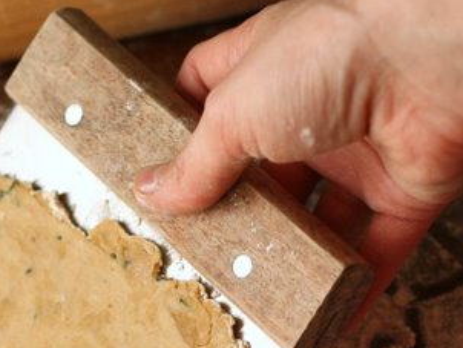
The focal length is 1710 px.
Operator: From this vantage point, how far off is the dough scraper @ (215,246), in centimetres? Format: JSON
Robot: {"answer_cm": 59.0}
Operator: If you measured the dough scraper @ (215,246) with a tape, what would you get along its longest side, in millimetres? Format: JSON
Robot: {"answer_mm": 146}
